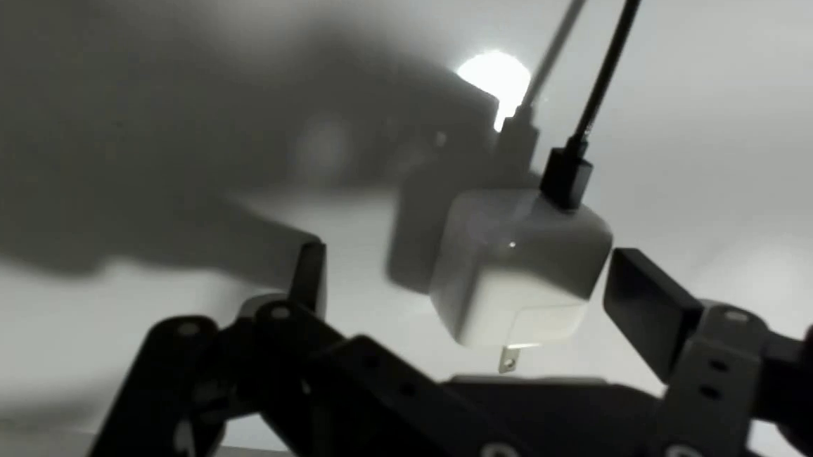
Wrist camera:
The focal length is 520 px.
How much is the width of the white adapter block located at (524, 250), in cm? 4.9
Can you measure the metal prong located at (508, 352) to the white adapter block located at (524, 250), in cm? 4.6
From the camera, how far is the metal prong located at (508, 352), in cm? 17.7
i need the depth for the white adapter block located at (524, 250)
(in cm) 14.9
